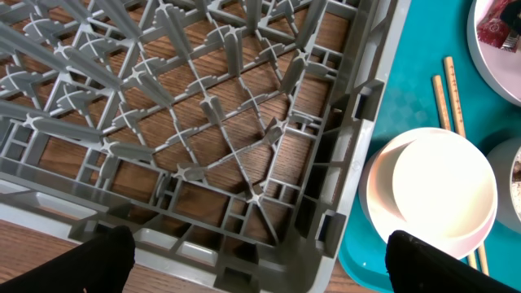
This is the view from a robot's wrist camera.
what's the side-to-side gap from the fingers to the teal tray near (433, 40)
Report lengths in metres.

Right by 0.192 metres

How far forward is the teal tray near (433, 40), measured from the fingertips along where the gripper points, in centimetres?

Around 24.3 centimetres

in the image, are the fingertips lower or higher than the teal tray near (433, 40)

Lower

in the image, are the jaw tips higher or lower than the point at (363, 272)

Higher

